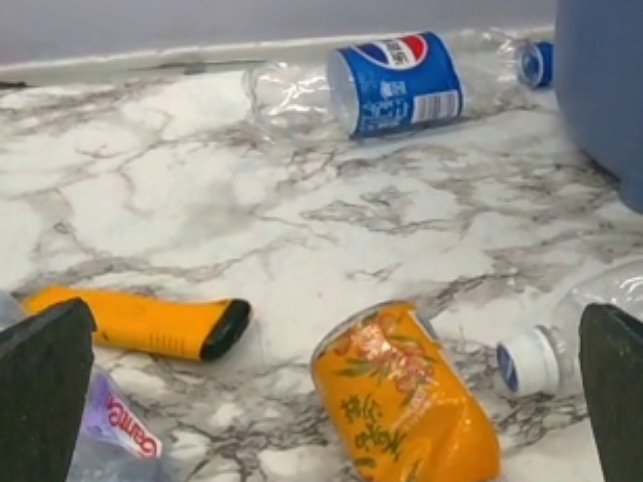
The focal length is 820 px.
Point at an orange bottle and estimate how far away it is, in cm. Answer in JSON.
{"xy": [418, 439], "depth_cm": 35.2}
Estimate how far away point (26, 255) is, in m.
0.489
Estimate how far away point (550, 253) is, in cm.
49.4
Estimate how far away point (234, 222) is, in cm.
51.1
